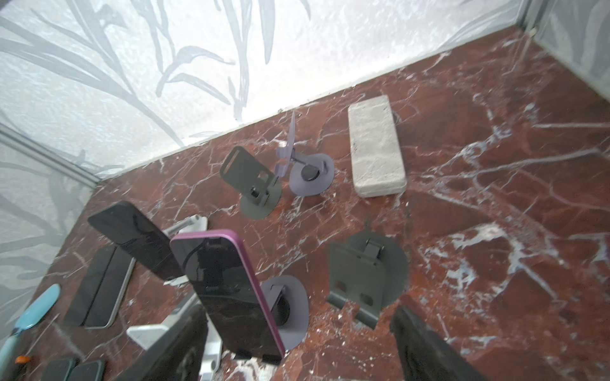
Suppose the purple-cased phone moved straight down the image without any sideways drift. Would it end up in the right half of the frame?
No.
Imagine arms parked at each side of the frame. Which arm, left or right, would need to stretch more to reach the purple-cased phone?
Right.
